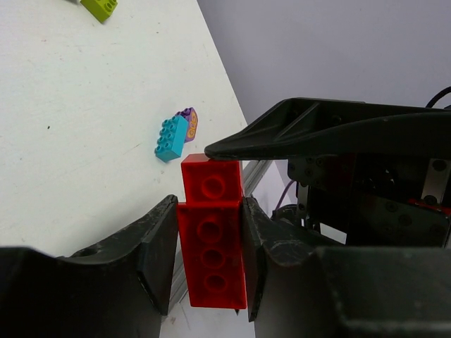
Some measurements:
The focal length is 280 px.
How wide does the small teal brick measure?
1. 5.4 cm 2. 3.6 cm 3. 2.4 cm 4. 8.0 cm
2
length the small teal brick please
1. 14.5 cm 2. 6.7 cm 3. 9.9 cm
2
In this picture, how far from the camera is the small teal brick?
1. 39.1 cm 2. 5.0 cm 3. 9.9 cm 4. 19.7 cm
1
